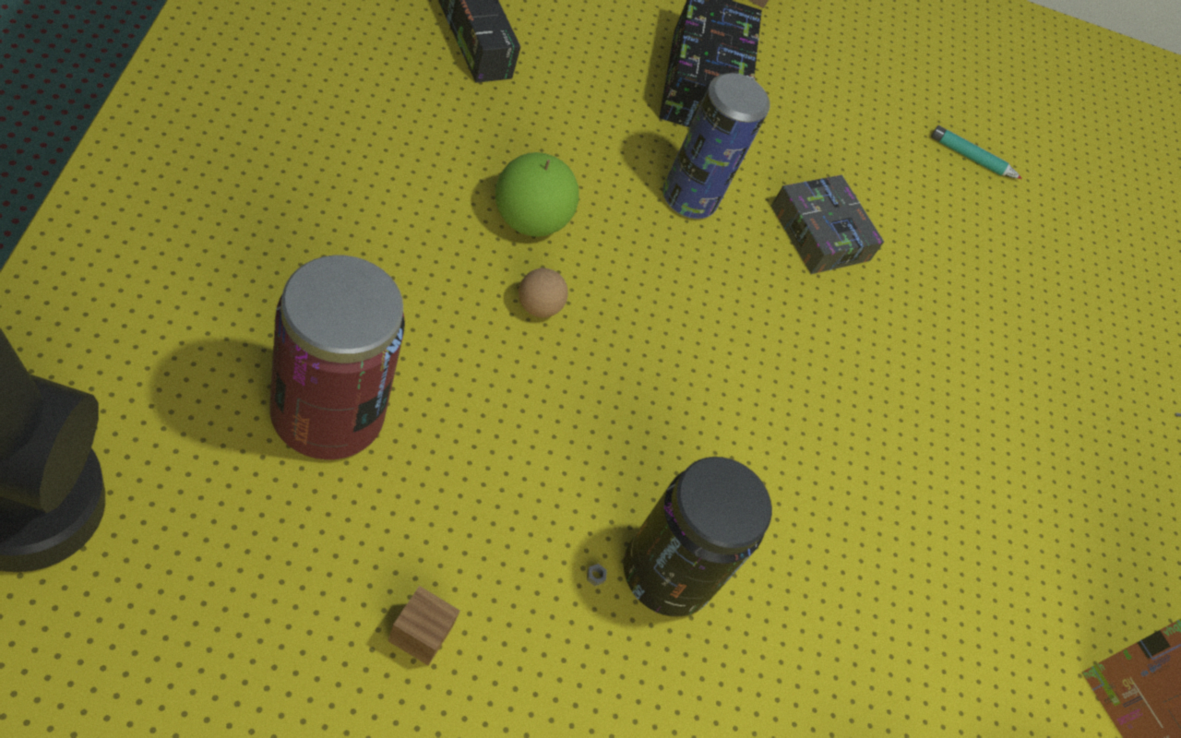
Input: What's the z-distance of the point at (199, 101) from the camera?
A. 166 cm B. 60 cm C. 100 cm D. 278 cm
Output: C
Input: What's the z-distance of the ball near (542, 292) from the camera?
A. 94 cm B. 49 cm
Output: A
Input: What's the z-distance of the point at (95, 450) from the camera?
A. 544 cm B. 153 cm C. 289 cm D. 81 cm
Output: D
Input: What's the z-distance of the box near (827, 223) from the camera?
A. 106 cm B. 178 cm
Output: A
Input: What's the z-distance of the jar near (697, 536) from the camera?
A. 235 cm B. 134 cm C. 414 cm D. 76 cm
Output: D
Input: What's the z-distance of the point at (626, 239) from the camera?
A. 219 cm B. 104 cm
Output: B
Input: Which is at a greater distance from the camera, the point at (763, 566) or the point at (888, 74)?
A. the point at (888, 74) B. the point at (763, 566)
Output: A
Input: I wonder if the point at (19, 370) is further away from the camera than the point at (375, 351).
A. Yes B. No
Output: B
